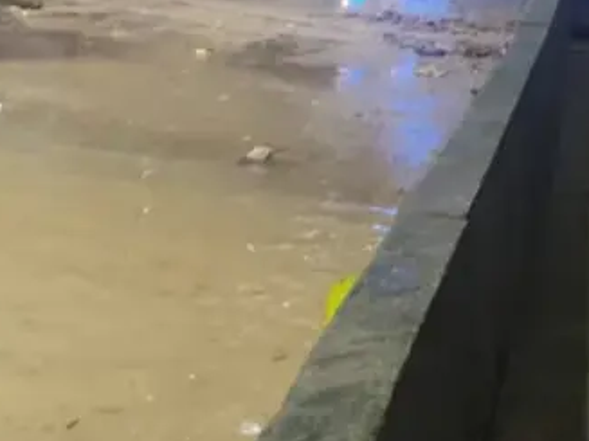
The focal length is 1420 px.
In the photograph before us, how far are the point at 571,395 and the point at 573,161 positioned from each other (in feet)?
16.0

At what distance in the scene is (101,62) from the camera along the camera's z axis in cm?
1378

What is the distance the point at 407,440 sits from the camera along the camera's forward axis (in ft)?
10.7

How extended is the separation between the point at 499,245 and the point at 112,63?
8.62 meters

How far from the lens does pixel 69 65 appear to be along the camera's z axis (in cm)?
1340

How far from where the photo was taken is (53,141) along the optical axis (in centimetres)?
947

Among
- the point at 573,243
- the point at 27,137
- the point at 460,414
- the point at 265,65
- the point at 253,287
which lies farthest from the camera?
the point at 265,65

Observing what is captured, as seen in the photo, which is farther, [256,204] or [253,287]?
[256,204]

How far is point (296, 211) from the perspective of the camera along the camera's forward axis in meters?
7.85

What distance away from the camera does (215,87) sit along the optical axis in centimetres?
1233

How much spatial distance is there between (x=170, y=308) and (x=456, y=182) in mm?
1561

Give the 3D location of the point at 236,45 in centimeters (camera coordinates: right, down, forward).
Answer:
(-64, -193, 1559)

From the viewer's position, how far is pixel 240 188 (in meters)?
8.36

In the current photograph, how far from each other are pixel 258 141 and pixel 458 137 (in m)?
3.99

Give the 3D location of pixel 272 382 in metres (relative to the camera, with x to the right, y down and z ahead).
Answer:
(-0.08, 0.59, 5.24)

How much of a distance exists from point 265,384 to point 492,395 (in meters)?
0.82

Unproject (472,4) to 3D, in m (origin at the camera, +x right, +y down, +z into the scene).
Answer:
(2.71, -3.29, 21.57)

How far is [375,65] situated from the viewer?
46.5 feet

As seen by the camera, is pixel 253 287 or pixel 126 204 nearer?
pixel 253 287

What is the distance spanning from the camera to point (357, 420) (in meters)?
2.95

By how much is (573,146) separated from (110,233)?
4668mm

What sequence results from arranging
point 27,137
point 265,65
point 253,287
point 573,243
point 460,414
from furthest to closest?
point 265,65 > point 27,137 > point 573,243 > point 253,287 > point 460,414

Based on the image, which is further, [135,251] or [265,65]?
[265,65]
